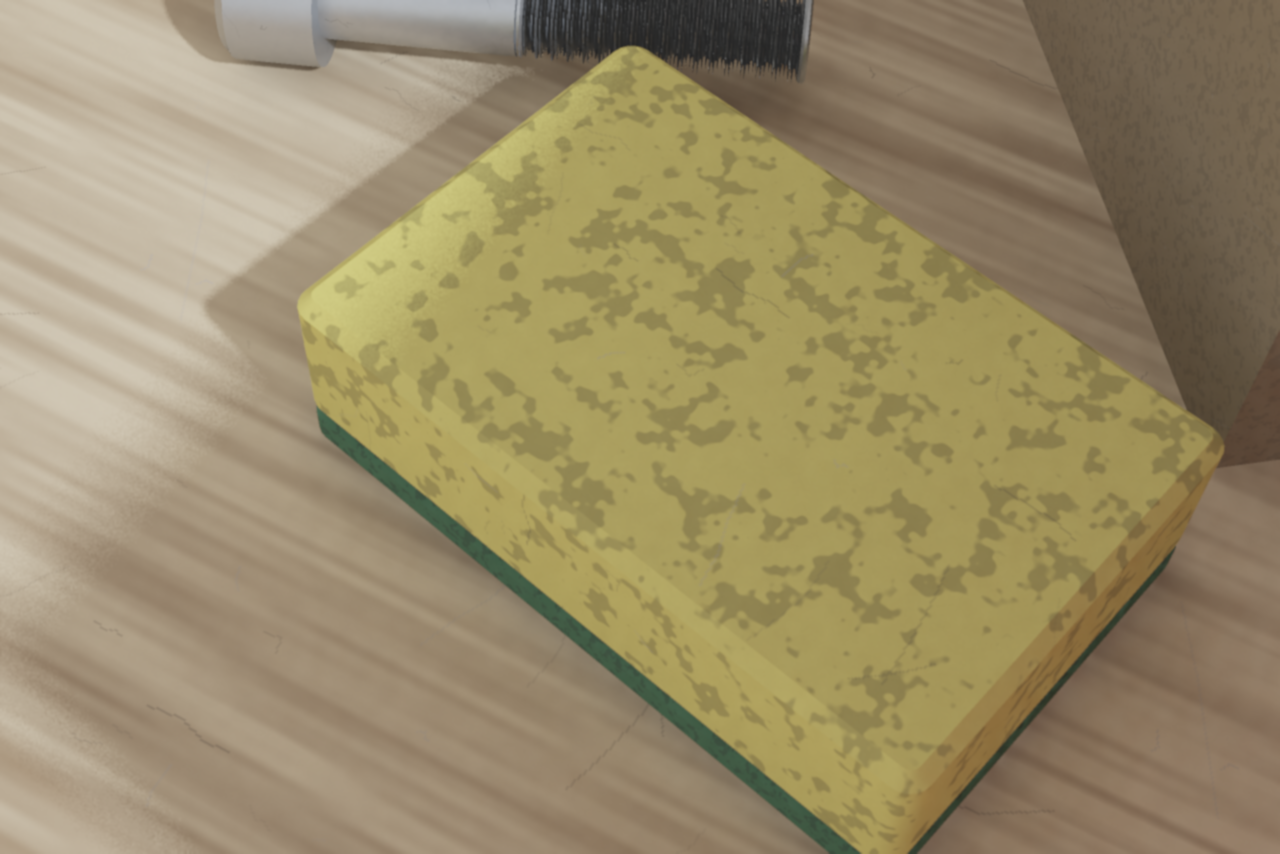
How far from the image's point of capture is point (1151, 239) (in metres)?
0.30

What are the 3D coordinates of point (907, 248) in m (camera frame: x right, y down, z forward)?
(0.036, -0.024, 0.267)

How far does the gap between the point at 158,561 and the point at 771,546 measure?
0.09 meters

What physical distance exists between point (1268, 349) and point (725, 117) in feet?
0.27

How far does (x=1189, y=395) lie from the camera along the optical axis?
0.951ft

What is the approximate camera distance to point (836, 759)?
0.755 feet

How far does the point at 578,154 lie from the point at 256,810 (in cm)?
9.9

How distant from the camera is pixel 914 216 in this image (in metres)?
0.31

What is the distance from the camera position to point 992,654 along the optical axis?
23.3 cm

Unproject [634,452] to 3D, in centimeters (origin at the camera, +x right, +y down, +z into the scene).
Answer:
(-0.1, 0.3, 24.7)

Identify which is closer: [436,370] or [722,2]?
[436,370]

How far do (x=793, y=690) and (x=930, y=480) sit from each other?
34 mm

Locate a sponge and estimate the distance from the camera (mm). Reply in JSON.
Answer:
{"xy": [755, 446], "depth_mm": 248}

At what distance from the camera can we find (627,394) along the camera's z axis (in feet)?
0.83

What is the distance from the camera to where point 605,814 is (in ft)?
0.83

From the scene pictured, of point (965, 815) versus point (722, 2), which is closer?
point (965, 815)

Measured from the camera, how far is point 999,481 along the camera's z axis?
24.6 centimetres

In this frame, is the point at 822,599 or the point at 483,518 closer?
the point at 822,599
